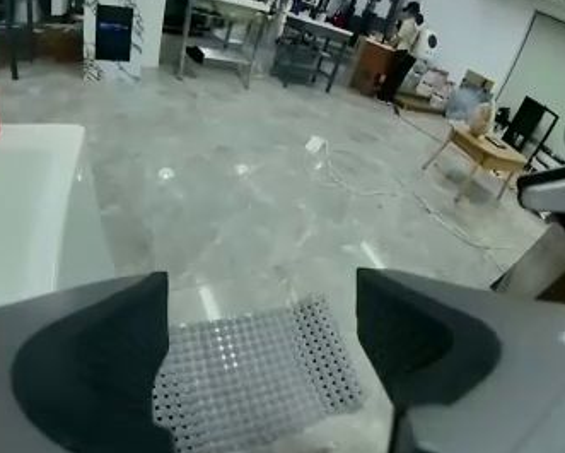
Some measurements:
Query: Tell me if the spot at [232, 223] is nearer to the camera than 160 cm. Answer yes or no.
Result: Yes
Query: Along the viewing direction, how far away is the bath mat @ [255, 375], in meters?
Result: 0.729 m
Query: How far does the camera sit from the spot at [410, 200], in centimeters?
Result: 160.8 cm
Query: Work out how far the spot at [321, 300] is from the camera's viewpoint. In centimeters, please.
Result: 94.9 cm
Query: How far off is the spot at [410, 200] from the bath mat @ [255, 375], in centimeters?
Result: 138.7 cm
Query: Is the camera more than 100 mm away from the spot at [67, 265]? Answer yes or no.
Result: Yes
